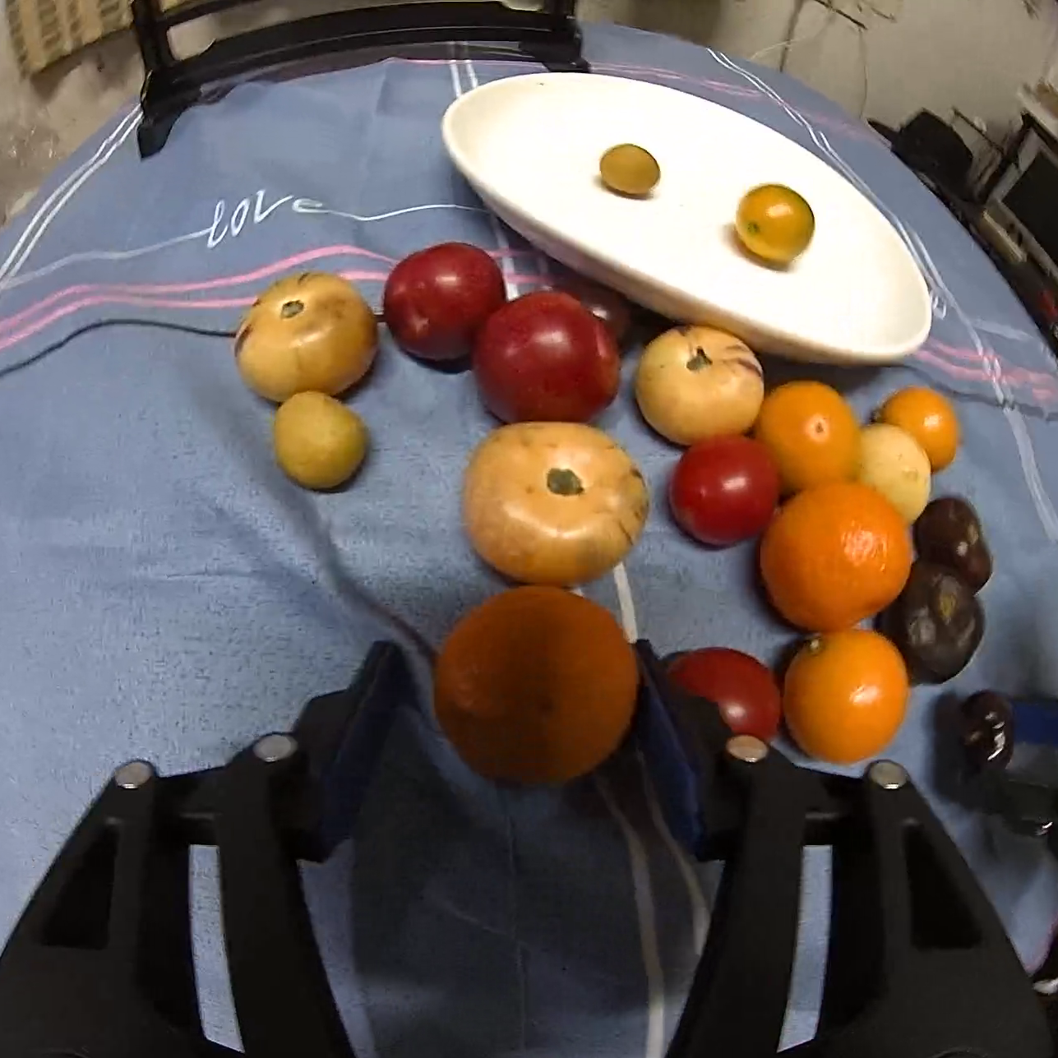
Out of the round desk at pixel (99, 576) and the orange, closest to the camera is the orange.
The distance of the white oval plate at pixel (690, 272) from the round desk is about 240 mm.
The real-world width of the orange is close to 41 mm.
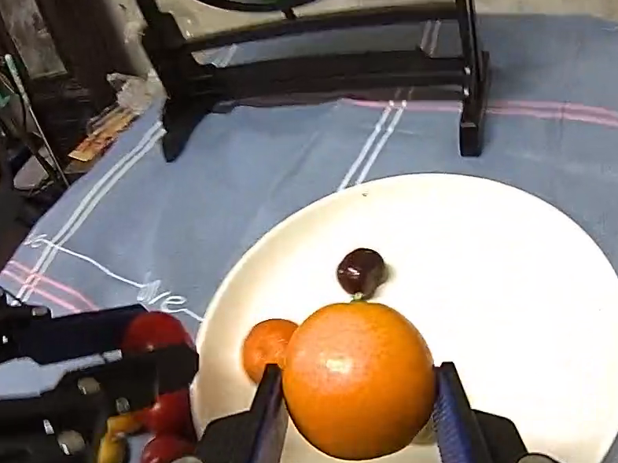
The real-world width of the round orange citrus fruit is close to 35 mm.
